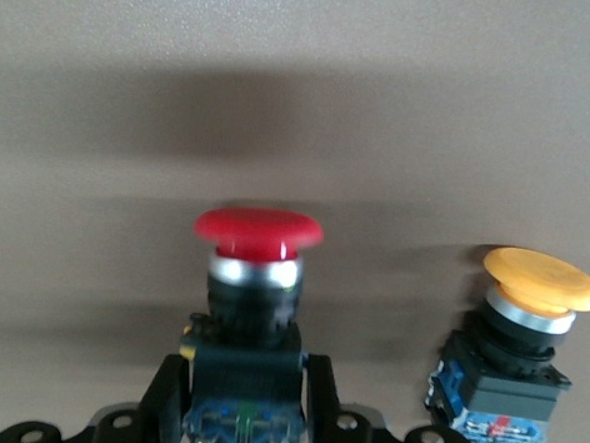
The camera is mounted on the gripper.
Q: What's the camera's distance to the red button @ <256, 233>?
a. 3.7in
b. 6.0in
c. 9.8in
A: b.
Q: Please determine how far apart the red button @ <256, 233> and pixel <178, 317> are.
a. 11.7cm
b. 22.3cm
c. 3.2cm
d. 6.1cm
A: d.
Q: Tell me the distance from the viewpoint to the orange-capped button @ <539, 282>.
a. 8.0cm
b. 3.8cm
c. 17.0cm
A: c.
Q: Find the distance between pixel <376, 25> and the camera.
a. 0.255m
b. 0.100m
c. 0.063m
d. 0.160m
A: d.
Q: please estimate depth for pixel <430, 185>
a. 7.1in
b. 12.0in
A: a.
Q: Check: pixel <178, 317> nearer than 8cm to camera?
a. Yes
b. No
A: b.
